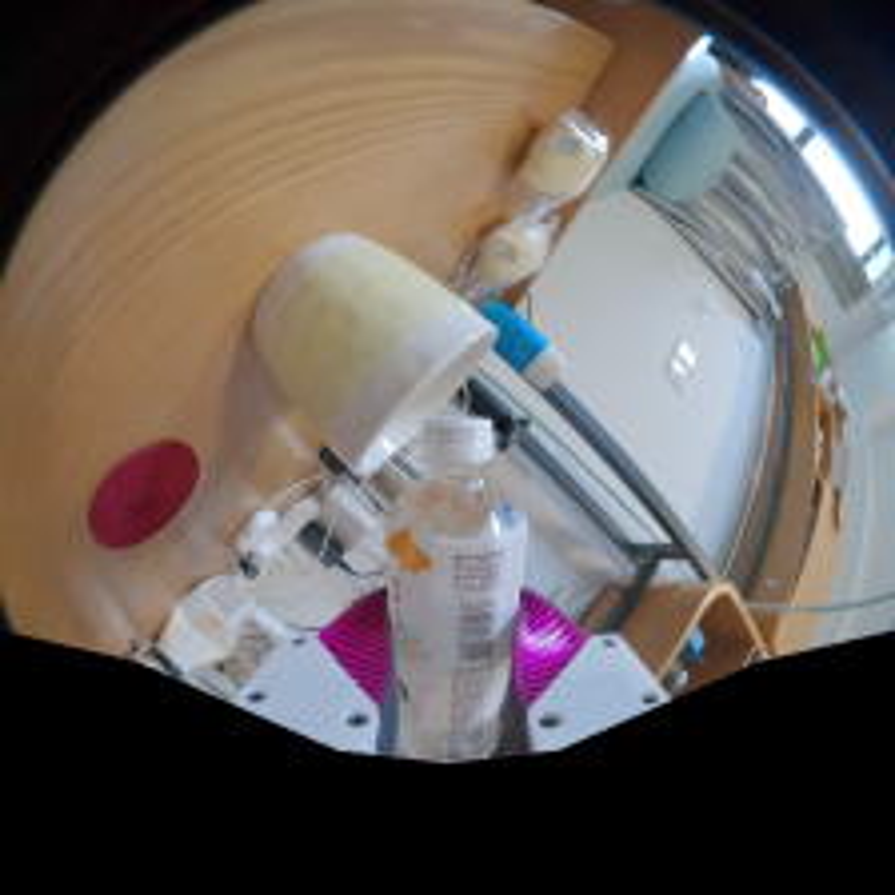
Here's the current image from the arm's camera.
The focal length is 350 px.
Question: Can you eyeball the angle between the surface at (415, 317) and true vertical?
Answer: 3°

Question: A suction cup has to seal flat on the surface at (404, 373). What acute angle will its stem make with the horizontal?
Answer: 1°

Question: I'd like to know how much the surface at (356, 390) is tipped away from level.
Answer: 85°

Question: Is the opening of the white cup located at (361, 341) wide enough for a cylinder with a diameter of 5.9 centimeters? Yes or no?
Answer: Yes

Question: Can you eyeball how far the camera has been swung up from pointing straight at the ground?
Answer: 89°

